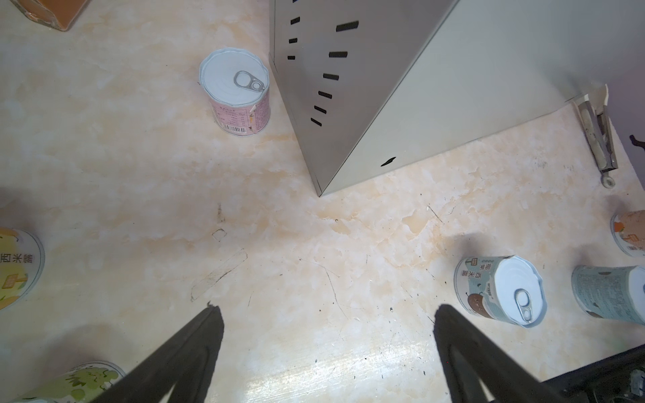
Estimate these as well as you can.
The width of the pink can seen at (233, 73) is 6.9 cm.
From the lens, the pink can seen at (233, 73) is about 25.5 cm away.
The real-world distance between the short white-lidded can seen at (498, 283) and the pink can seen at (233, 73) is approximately 37.7 cm.
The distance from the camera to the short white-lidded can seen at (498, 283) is 26.1 cm.
